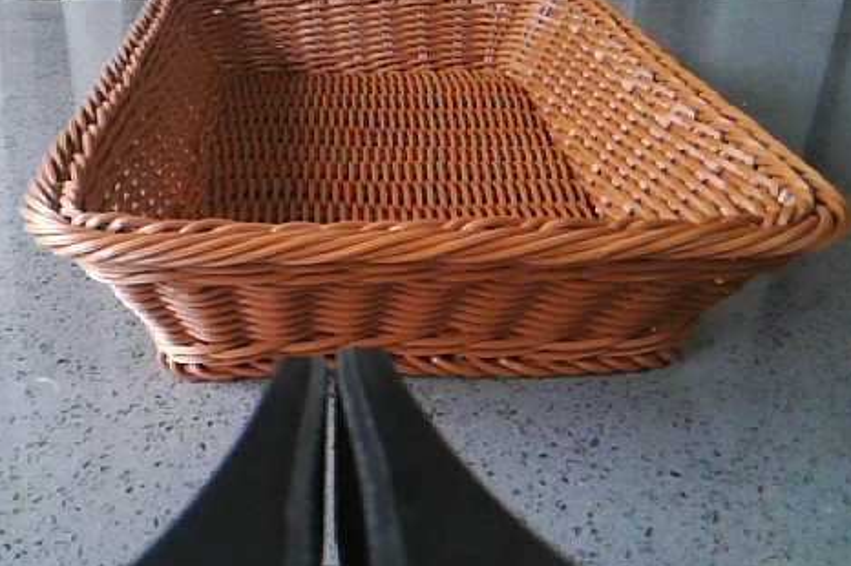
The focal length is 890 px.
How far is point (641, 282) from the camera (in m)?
0.26
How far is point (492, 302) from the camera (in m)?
0.27
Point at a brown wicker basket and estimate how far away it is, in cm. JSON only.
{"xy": [455, 168], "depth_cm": 42.5}
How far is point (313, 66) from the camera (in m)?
0.54
